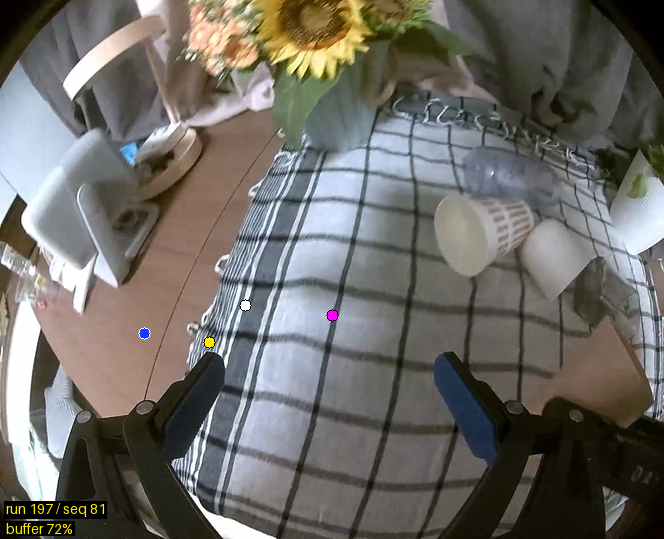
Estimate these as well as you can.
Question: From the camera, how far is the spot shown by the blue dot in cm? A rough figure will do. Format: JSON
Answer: {"value_cm": 24}

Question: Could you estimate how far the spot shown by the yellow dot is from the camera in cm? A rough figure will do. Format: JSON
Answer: {"value_cm": 22}

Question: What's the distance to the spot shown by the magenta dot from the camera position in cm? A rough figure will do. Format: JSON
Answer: {"value_cm": 22}

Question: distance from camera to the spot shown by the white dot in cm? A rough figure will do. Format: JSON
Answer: {"value_cm": 24}

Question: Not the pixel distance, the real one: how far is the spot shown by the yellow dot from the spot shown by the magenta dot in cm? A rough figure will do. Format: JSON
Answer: {"value_cm": 12}

